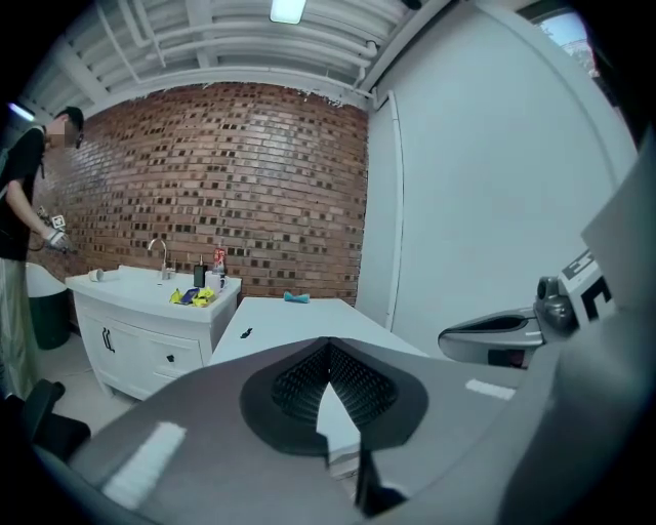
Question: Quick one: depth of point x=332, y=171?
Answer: I'd say 1.055 meters.

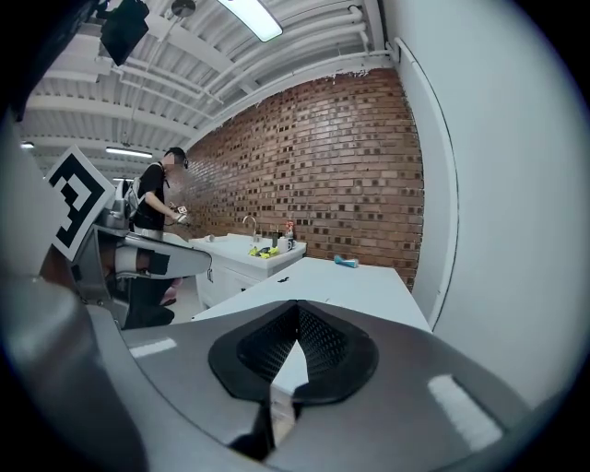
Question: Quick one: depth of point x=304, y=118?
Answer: I'd say 1.049 meters.

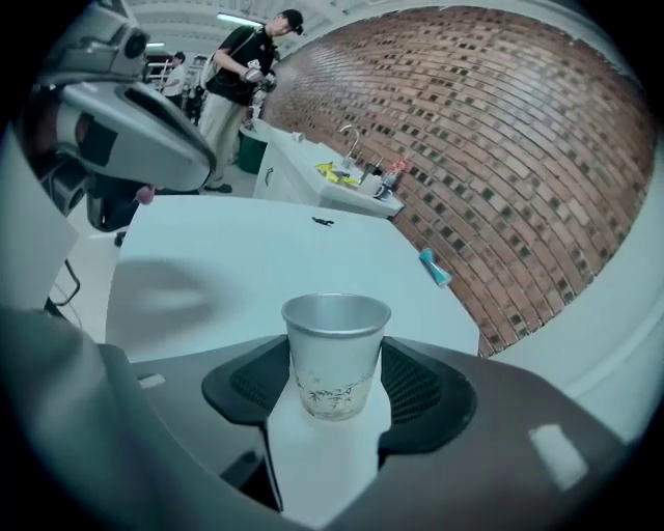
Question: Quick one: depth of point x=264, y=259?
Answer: I'd say 0.219 meters.

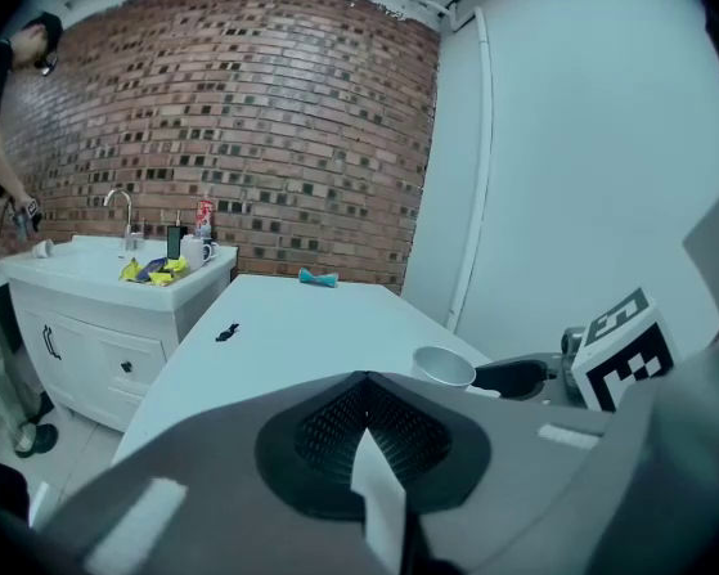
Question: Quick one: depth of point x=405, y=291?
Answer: I'd say 1.029 meters.

